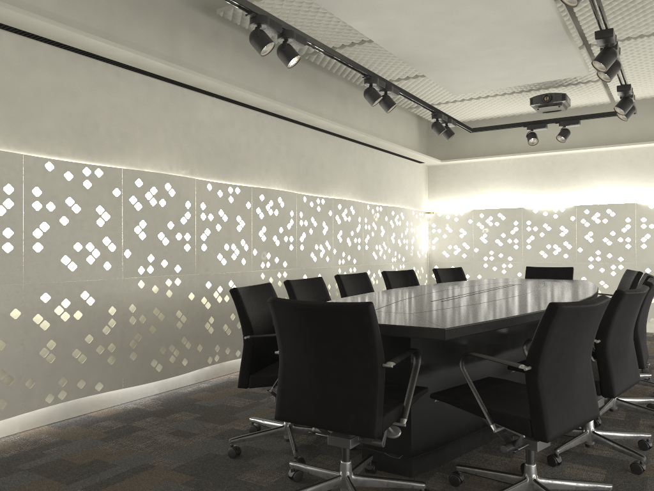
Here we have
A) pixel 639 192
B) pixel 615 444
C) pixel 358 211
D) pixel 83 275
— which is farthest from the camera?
pixel 639 192

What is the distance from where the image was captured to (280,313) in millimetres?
1995

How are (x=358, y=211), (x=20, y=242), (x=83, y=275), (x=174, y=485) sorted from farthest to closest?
1. (x=358, y=211)
2. (x=83, y=275)
3. (x=20, y=242)
4. (x=174, y=485)

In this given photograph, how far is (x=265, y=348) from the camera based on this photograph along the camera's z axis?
2684mm

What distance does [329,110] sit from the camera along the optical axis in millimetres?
5445

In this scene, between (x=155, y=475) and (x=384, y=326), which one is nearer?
(x=384, y=326)

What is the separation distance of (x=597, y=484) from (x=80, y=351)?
8.47 feet

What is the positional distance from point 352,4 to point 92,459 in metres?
2.47

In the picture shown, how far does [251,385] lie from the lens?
2496 millimetres

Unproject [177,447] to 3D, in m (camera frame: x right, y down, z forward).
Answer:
(-0.70, 0.95, 2.65)

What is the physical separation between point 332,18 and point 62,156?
198 centimetres

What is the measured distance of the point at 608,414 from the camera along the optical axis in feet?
10.3

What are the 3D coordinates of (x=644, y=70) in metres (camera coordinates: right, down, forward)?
(2.81, -1.55, 5.01)

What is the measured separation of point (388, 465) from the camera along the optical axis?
92.1 inches

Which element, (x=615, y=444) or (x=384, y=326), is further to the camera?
(x=615, y=444)

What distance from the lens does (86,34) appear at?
2.91 m

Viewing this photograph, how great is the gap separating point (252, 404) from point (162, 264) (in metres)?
1.08

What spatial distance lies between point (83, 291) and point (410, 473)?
78.0 inches

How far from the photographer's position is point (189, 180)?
12.5 ft

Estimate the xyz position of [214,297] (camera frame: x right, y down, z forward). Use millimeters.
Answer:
(-794, 367, 3991)

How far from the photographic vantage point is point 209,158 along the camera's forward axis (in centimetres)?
406

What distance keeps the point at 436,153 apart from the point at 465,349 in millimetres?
5256

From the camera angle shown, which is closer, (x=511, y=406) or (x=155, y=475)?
(x=511, y=406)
